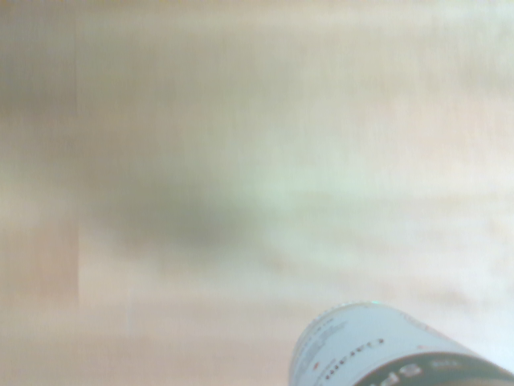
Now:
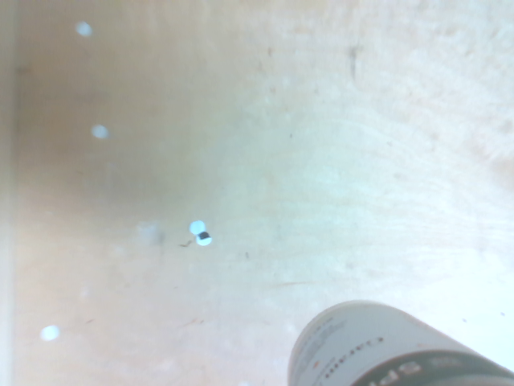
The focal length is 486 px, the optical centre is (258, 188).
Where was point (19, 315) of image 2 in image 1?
out of view
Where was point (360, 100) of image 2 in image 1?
out of view
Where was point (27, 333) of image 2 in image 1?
out of view
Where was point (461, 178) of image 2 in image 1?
out of view
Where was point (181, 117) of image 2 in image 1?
out of view
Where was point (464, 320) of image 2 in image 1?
out of view
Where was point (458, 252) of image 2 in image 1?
out of view
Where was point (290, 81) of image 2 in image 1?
out of view
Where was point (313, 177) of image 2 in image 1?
out of view
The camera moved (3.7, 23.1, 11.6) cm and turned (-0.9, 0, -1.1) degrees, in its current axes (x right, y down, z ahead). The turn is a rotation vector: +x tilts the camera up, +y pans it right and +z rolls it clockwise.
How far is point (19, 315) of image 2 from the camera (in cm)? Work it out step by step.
In image 1: out of view, so can't triangulate
Depth ≈ 26.2 cm
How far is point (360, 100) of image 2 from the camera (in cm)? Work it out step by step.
In image 1: out of view, so can't triangulate
Depth ≈ 27.1 cm
